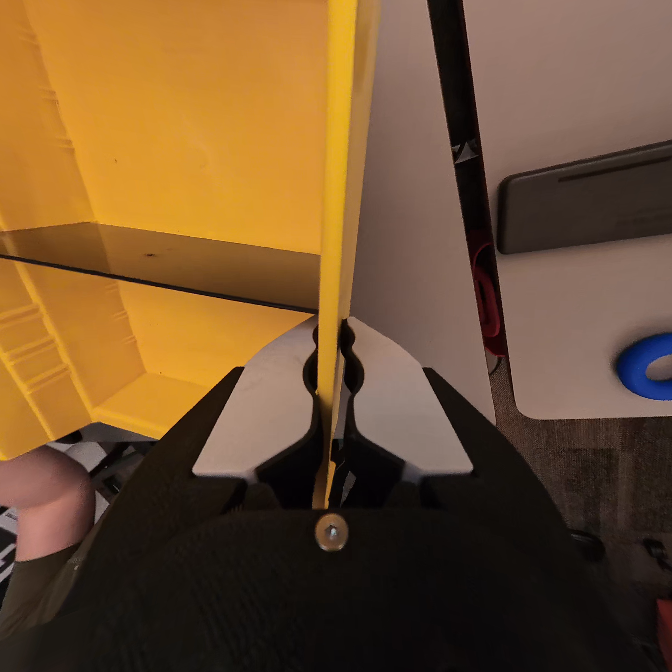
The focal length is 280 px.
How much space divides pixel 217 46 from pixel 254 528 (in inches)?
7.45

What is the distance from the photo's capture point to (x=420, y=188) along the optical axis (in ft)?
0.72

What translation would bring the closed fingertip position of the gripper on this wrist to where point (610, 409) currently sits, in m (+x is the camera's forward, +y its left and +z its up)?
(0.146, -0.285, -0.083)

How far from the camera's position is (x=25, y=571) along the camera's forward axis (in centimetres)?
36.3

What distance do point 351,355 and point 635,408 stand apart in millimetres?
353

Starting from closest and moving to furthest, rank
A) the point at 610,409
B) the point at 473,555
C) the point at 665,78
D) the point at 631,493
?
the point at 473,555, the point at 665,78, the point at 610,409, the point at 631,493

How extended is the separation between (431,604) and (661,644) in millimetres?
2492

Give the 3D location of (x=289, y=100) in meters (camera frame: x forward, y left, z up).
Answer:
(0.133, 0.022, 0.111)

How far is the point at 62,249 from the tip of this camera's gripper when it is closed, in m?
0.15

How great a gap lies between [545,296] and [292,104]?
0.842ft

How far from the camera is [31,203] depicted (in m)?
0.16

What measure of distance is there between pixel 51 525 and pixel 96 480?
150.4 cm

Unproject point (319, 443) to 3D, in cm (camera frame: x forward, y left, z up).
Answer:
(8.0, 0.5, -3.1)

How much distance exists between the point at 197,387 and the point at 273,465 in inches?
7.93

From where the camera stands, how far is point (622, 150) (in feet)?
0.64

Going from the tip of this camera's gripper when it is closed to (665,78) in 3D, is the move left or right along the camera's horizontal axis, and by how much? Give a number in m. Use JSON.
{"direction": "right", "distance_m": 0.208}

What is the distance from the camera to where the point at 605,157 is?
19.1cm

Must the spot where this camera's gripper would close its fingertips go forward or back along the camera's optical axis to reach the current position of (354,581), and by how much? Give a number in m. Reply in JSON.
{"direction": "back", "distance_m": 0.101}

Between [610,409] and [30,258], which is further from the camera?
[610,409]

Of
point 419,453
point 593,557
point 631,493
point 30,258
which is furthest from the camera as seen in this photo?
point 593,557

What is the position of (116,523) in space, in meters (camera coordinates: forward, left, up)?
(0.055, 0.043, -0.037)

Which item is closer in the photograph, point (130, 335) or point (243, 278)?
point (243, 278)

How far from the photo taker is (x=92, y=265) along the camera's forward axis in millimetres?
131

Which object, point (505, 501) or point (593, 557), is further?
point (593, 557)

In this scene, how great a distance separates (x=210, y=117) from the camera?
14.5 centimetres

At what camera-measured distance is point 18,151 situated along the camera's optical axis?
0.499ft

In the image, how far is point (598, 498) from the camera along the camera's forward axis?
3.814ft
